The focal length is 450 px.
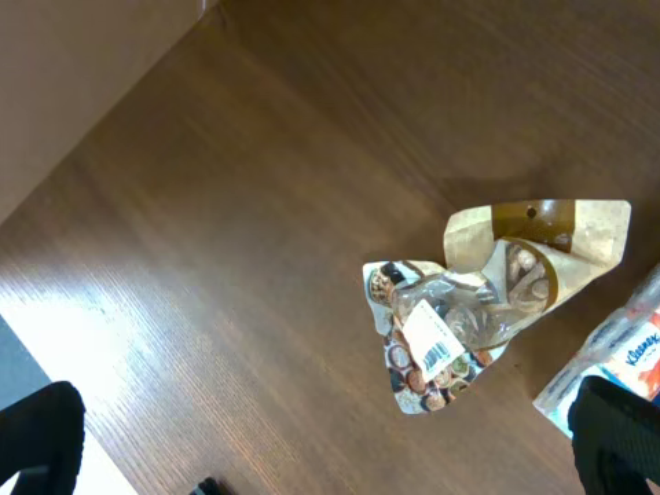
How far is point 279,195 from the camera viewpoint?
0.441 metres

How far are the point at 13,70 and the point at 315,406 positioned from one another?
1.294ft

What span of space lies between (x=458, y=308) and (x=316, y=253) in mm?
146

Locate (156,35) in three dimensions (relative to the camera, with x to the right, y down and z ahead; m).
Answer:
(-0.181, -0.222, 0.471)

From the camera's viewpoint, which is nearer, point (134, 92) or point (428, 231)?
point (428, 231)

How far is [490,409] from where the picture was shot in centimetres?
37.0

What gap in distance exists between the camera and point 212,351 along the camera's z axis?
0.424m

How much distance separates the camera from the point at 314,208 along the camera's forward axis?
1.418 feet

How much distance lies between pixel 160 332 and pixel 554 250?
361 mm

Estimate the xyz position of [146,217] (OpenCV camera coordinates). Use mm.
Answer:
(-187, -30, 464)

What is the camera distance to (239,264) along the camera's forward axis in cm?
43.5

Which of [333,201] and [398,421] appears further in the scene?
[333,201]

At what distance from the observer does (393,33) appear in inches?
17.78

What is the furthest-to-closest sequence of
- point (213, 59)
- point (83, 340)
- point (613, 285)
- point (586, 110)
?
1. point (213, 59)
2. point (83, 340)
3. point (586, 110)
4. point (613, 285)

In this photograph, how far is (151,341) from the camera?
43.8cm

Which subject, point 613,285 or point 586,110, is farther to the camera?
point 586,110

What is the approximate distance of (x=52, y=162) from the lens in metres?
0.488

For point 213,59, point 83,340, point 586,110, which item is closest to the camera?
point 586,110

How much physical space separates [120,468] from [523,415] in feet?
1.203

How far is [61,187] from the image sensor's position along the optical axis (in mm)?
490

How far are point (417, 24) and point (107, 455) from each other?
51.6cm

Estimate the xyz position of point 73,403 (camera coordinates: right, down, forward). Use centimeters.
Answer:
(-5.3, 3.2, 9.3)

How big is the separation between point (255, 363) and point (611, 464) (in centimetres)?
36.0
